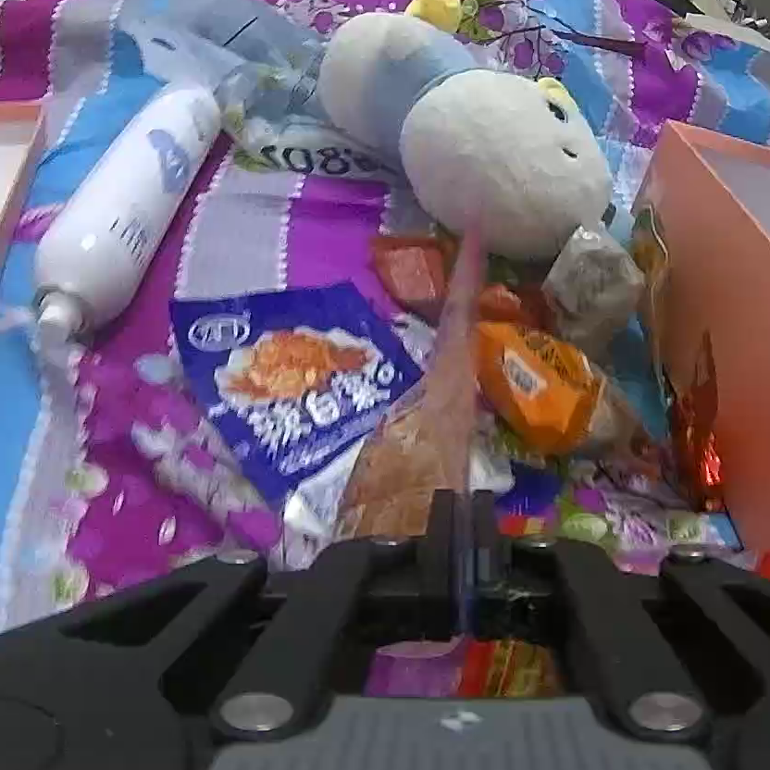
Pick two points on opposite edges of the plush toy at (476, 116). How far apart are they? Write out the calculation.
True size: about 9.3 cm
Edges: (412, 184), (515, 75)
Size in pixels = sqrt((515 - 412)^2 + (184 - 75)^2) = 150 px
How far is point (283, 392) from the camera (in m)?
0.31
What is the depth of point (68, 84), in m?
0.50
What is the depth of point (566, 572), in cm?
9.7
